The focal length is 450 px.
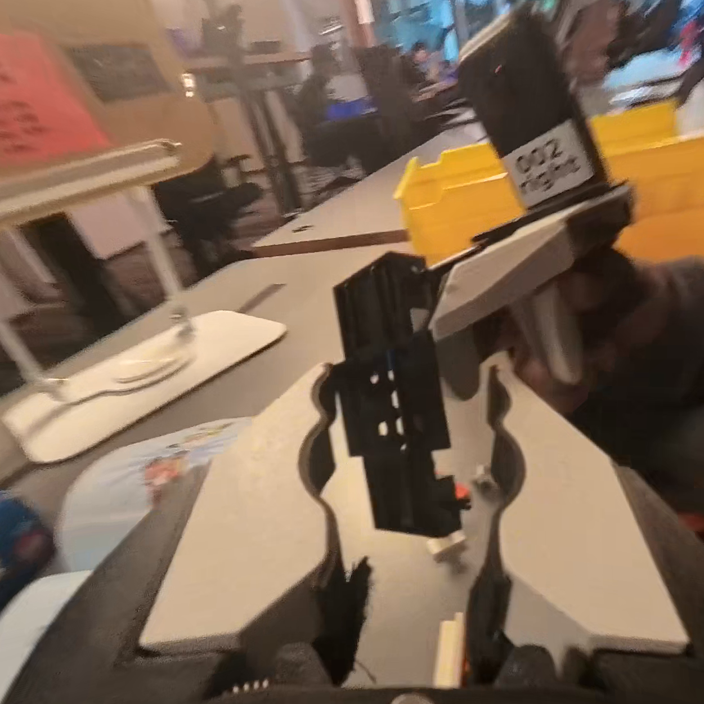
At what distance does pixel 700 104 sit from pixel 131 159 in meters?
1.159

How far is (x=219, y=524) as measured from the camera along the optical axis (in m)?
0.080

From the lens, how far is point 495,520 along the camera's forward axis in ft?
0.252

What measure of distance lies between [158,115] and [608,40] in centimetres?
201.9

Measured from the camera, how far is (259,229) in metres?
4.246

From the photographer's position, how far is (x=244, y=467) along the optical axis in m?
0.094

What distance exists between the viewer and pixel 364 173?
14.540 ft

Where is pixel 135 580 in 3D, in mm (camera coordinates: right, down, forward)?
(-33, 36, 71)

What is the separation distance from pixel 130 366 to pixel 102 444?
111mm

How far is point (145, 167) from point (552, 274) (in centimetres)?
38.2

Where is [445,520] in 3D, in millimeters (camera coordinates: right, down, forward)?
(27, 48, 118)

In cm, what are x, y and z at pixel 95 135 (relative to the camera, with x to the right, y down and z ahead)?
(-19.4, -16.2, 42.1)

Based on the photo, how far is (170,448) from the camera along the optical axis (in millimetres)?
277

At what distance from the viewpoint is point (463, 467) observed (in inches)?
9.14

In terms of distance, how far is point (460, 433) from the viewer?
25.7 centimetres

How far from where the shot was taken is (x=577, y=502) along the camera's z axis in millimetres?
76
